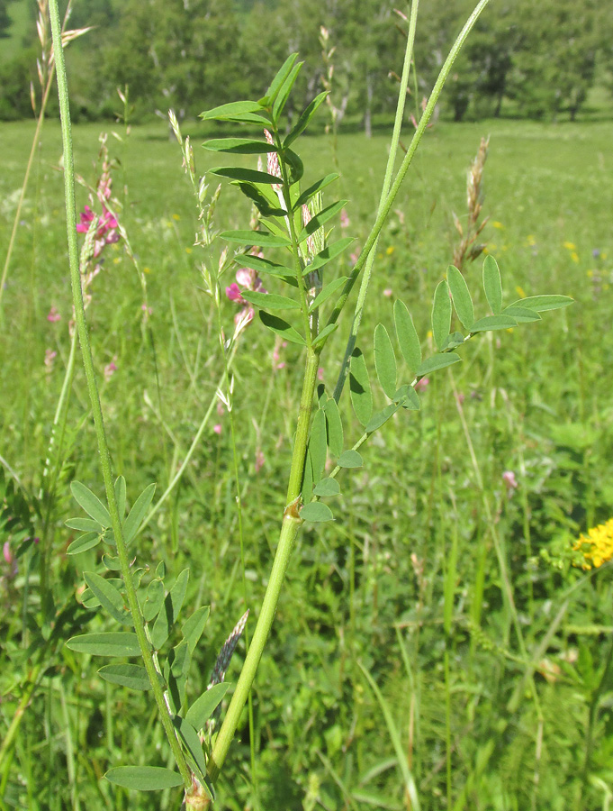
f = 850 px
How long is the green leaflet at pixel (169, 610) from one end to the other (cm)? A rough figure will do. Number only.
3

Between the green leaflet at pixel (169, 610) and the green plant stem at pixel (276, 571), what's closest to the camera?
green plant stem

Not the pixel distance, the real one: how far is the green leaflet at pixel (169, 610) from the green plant stem at pixel (276, 571) (cm)? A rough figure will do. Number only.
6

